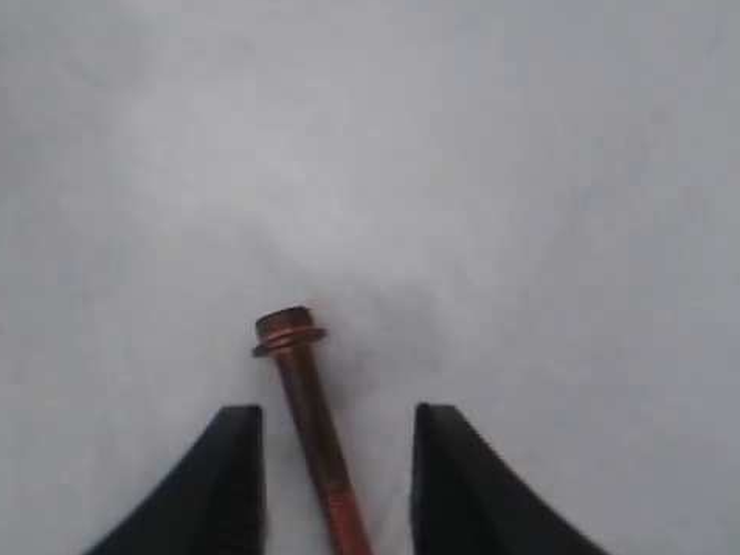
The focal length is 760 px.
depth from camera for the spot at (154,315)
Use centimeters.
19.4
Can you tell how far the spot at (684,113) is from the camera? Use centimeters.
24.1
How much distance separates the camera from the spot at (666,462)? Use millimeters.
215
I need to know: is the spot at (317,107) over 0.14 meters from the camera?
yes
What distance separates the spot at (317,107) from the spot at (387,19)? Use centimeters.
3.6
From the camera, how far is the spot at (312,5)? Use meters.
0.221
